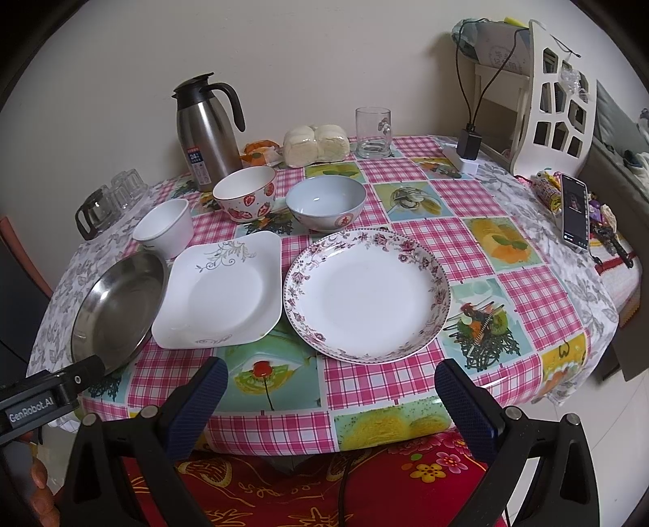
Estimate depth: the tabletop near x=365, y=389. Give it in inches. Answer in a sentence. The tabletop near x=365, y=389 sits 8.5 in from the camera.
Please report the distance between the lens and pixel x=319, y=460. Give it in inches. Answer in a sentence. Pixel x=319, y=460 appears at a camera distance of 9.4 in.
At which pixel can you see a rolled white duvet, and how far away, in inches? I can't see the rolled white duvet here.
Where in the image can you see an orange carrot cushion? No orange carrot cushion in view, so I can't say.
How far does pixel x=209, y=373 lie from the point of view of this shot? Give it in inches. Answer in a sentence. Measured from the camera, pixel x=209, y=373 is 3.4 in away.
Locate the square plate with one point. x=221, y=294
